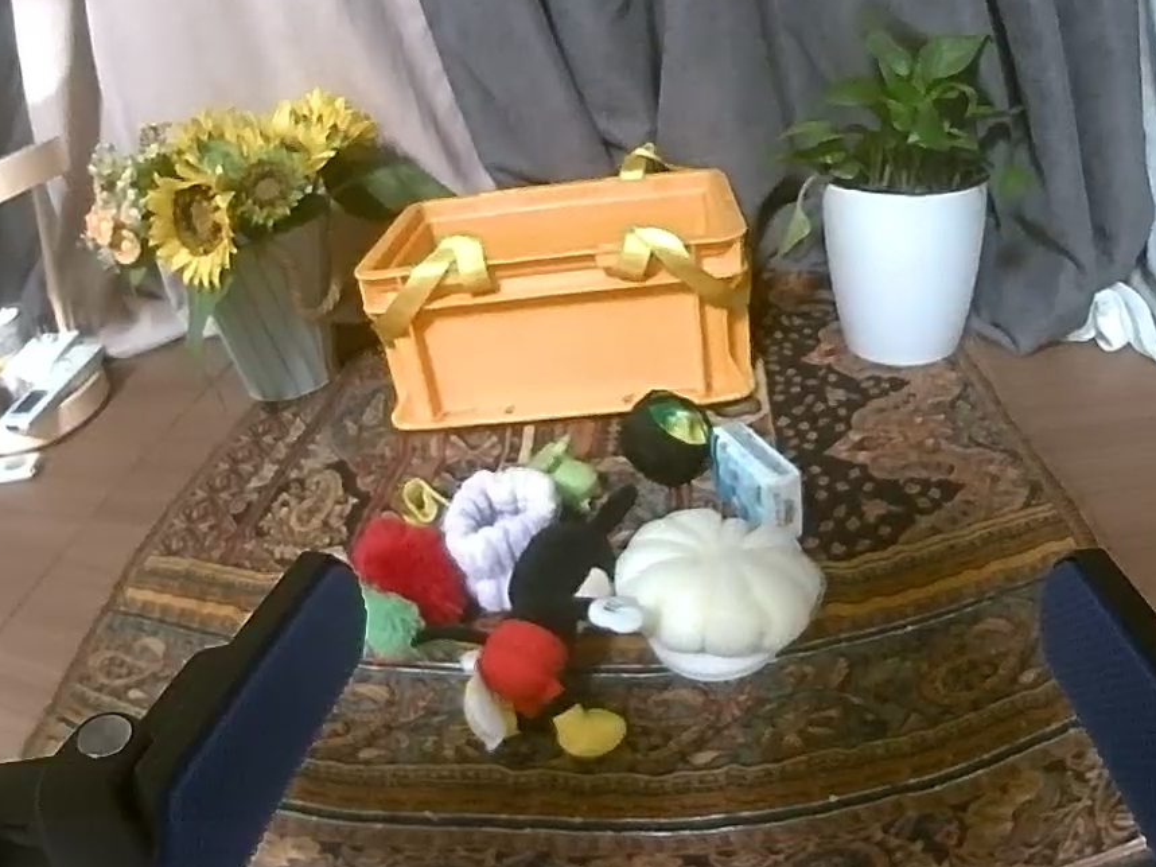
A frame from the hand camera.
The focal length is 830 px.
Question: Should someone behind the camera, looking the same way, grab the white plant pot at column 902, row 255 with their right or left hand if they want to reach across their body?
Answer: left

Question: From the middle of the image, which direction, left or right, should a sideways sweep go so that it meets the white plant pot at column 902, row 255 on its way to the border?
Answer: right

